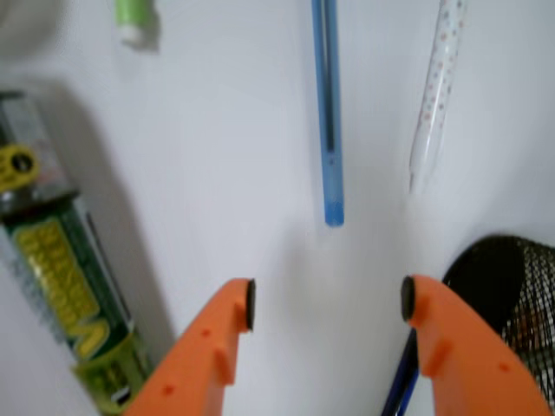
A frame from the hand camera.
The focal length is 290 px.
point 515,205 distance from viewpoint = 0.179 m
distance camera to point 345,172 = 0.126 m
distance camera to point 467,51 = 0.137 m
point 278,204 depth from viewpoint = 0.117 m
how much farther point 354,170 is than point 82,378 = 0.044 m
